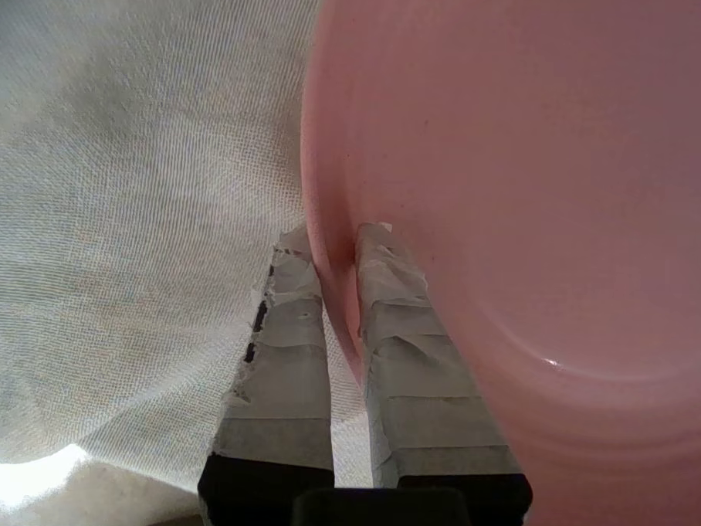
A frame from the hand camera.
Prompt: what is distance between the plate near (557,218) and point (453,228)
A rough figure will do.
Response: 0.04 metres.

Prompt: Taking depth into account, what's the distance between point (605,181) and point (466,141)? A rough figure will do.
Response: 0.05 metres.

Prompt: Estimate the real-world distance between point (551,314) and point (523,390). A rough figure will do.
Response: 0.03 metres.

Prompt: What distance is the plate near (557,218) from the camera at? A rough figure will do.
Response: 0.18 metres.

